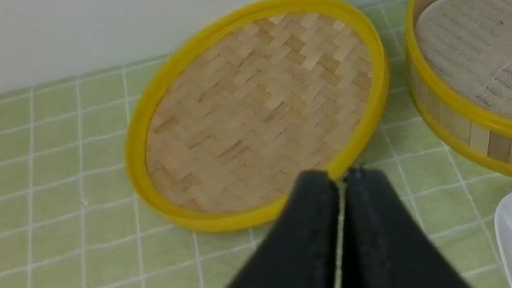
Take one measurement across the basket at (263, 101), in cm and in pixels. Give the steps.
True span: about 25.3 cm
Edges: (137, 190), (377, 33)
Span in pixels = sqrt((377 - 137)^2 + (190 - 33)^2) = 287 px
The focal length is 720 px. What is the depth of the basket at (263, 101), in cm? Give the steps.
Depth = focal length * true span / span in pixels = 720 * 25.3 / 287 = 63.5 cm
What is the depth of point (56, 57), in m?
0.741
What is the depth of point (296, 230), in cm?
9.4
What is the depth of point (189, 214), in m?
0.597
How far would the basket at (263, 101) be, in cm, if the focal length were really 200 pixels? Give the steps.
Depth = focal length * true span / span in pixels = 200 * 25.3 / 287 = 17.6 cm
